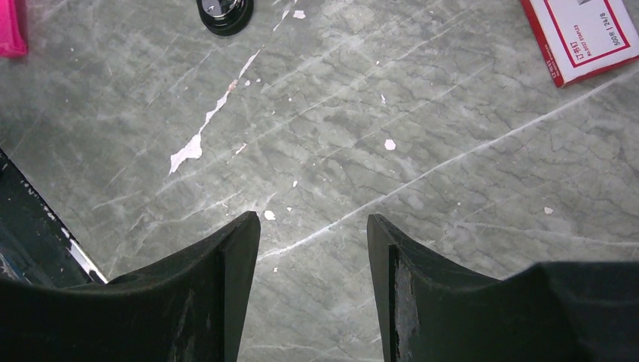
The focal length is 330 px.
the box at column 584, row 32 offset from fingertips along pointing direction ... 91 mm
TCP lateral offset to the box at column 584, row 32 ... right by 144 mm
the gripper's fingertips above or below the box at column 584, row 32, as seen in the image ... below
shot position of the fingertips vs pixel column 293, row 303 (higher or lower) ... higher
